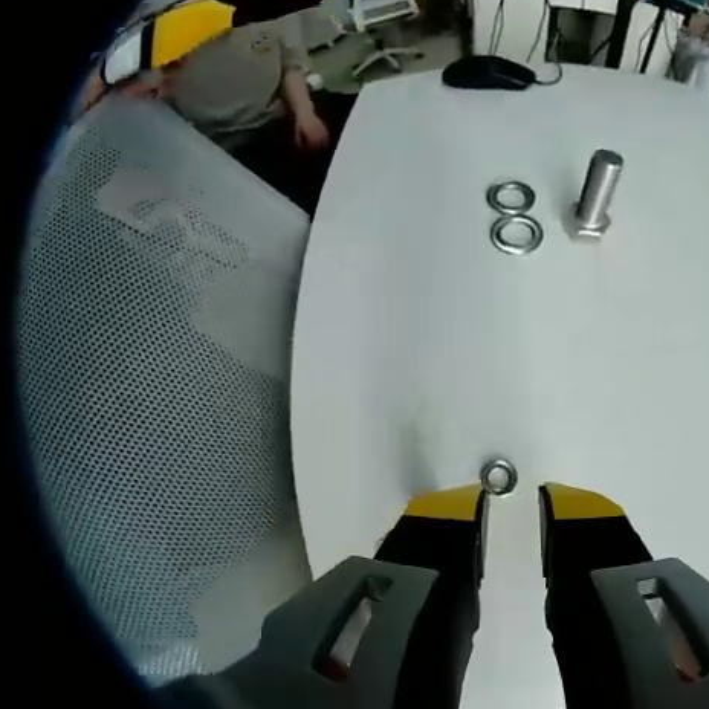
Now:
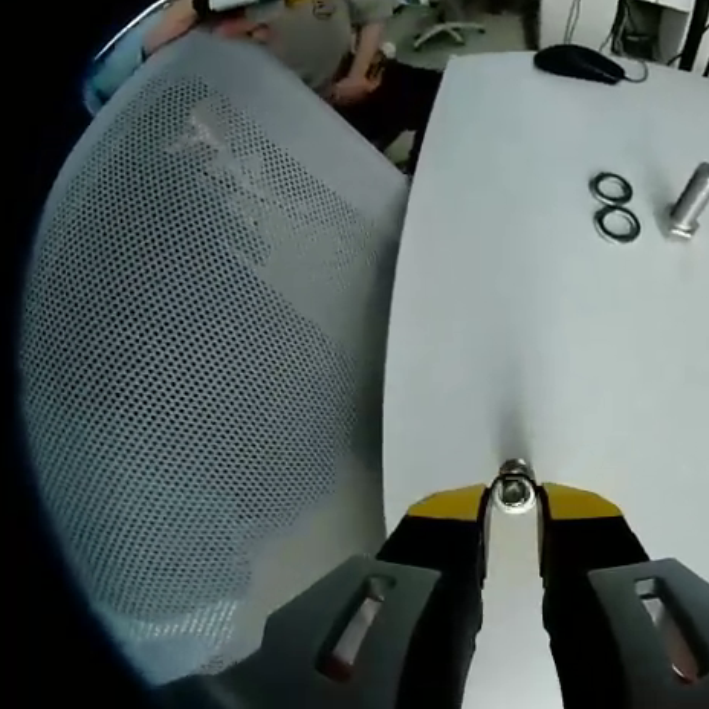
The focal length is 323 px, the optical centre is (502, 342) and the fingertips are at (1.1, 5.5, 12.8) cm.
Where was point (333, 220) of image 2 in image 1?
[233, 264]
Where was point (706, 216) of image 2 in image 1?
[620, 210]
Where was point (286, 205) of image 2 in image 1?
[185, 253]
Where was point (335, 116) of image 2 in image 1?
[227, 158]
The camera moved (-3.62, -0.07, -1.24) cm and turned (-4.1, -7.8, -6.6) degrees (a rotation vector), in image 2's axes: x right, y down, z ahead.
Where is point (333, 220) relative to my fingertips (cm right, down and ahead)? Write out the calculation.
Match in image 1: (233, 264)
Lens distortion: too large to triangulate
Depth ≈ 18.5 cm
Right of the camera ≈ -11.4 cm
Down from the camera ≈ -8.2 cm
From the fingertips = (right, down, depth) − fingertips = (-11.4, -8.2, 18.5) − (1.1, 5.5, 12.8) = (-12.5, -13.7, 5.7) cm
Between the fingers? no
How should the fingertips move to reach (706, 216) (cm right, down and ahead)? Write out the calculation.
Match in image 1: (620, 210)
Lens distortion: too large to triangulate
Depth ≈ 21.5 cm
Right of the camera ≈ 17.0 cm
Down from the camera ≈ -10.6 cm
From the fingertips = (right, down, depth) − fingertips = (17.0, -10.6, 21.5) − (1.1, 5.5, 12.8) = (15.9, -16.1, 8.7) cm
Between the fingers? no
